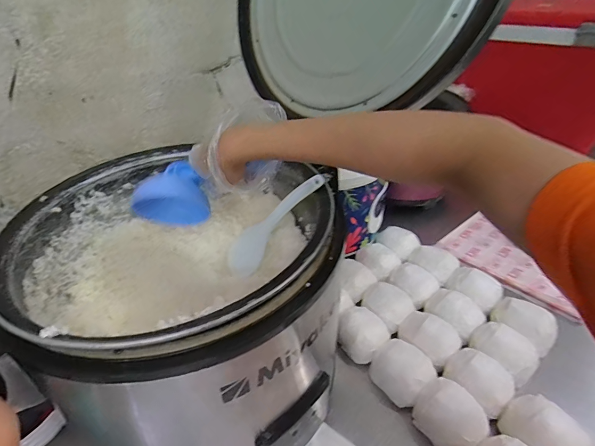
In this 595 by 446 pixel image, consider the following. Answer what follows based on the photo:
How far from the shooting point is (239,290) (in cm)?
40.7

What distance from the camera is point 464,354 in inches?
21.51

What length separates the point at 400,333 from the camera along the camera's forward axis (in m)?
0.600

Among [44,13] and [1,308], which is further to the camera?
[44,13]

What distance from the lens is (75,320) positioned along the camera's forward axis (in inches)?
16.47

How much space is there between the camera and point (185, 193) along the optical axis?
1.400ft

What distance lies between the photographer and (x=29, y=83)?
0.434 metres

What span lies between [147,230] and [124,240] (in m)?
0.034

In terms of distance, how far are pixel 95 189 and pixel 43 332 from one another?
0.265 m

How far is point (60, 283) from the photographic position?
435mm

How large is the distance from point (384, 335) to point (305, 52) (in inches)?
17.38

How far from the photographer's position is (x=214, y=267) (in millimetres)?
511

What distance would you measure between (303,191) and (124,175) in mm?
260

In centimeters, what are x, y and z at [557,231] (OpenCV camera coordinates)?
(15.6, 0.5, 22.7)

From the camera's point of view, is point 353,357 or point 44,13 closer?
point 44,13

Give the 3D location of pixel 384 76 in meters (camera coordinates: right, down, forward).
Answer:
(0.103, -0.173, 0.435)

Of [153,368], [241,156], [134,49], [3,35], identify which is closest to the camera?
[153,368]

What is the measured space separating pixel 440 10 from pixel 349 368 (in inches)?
19.48

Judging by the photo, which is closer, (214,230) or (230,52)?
(214,230)

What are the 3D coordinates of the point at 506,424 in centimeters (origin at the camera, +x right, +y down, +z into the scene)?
(26.5, 25.7, 47.8)

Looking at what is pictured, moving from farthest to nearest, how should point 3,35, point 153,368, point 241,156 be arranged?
point 3,35 > point 241,156 > point 153,368

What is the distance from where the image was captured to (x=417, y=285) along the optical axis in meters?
0.665

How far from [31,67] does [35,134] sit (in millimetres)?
83
